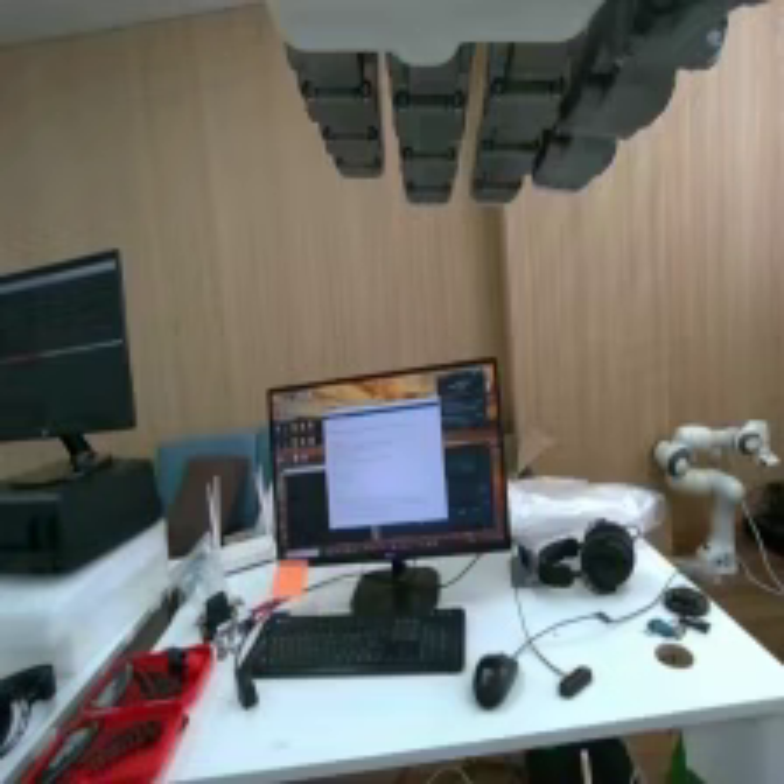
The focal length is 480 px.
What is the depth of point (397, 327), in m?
2.705
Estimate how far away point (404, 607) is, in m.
1.030
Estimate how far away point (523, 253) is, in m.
2.434
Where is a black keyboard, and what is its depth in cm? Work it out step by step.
Location: (288, 645)
Edge pixels: (256, 646), (463, 641)
Span in pixels = √((463 - 256)² + (646 - 641)²) = 207 px
Real span ≈ 41.4 cm
Distance = focal length × real span / span in pixels = 480 × 41.4 / 207 = 96.0 cm
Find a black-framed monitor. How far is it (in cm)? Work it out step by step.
Location: (400, 467)
Edge pixels: (278, 499), (505, 481)
Span in pixels = √((505 - 278)² + (499 - 481)²) = 228 px
Real span ≈ 51.3 cm
Distance = focal length × real span / span in pixels = 480 × 51.3 / 228 = 108.0 cm
